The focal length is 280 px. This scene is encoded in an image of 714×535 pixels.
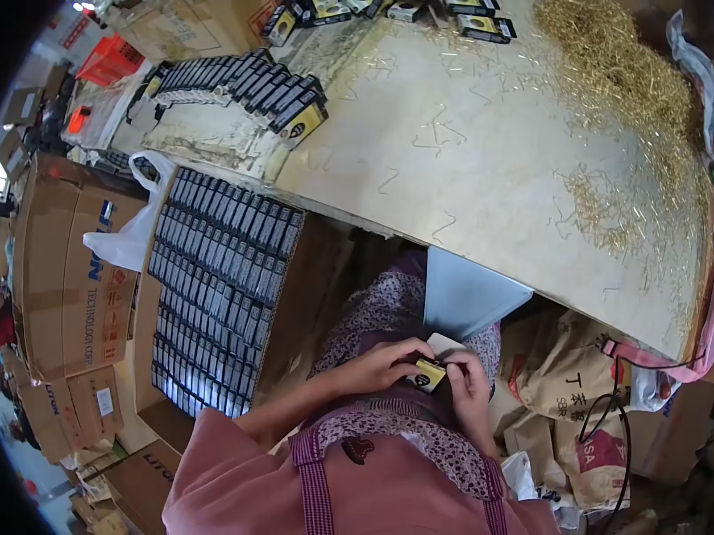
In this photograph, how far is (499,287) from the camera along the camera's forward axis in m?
0.309

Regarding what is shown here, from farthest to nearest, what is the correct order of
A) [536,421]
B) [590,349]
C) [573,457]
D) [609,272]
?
[536,421], [573,457], [590,349], [609,272]

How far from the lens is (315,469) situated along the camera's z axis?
6.92 inches

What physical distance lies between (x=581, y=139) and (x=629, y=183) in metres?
0.115

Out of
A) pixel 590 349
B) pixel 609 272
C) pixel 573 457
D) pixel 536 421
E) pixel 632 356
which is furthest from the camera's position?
pixel 536 421

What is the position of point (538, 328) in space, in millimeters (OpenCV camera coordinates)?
(551, 187, 694)

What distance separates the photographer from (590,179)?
27.1cm

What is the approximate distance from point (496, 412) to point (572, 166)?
0.962 meters

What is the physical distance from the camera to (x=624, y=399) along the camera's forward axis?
32.5 centimetres

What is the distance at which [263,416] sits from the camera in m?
0.321

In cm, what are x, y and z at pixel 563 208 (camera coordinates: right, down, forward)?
(27.0, -8.0, 28.1)

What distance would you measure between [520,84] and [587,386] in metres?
0.656

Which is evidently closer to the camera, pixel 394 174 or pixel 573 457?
pixel 394 174

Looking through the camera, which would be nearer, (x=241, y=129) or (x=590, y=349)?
(x=241, y=129)

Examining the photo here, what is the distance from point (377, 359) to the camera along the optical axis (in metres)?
0.347

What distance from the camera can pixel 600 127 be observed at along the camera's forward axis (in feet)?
0.866

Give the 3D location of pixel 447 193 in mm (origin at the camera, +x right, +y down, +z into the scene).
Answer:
(107, -90, 310)

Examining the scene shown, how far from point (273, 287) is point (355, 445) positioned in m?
0.250

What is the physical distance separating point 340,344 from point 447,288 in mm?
221

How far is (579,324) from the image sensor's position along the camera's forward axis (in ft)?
1.654

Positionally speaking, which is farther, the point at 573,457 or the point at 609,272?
the point at 573,457

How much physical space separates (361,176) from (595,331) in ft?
1.993

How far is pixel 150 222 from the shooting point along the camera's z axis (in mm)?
414
